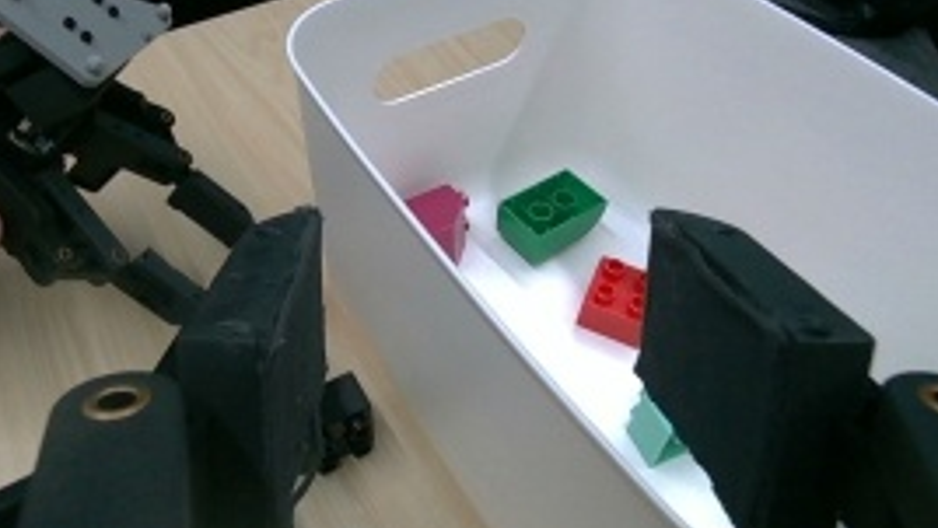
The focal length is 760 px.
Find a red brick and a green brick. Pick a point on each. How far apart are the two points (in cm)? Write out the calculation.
Red brick: pixel (617, 302), depth ≈ 35.5 cm
Green brick: pixel (554, 215), depth ≈ 39.2 cm
Difference in the image plane ≈ 4.7 cm
Depth difference = 39.2 − 35.5 = 3.7 cm
Total distance = √(difference in the image plane² + depth difference²) = √(4.7² + 3.7²) = 6.0 cm
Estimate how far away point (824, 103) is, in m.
0.29
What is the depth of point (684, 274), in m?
0.09
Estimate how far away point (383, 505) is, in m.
0.31
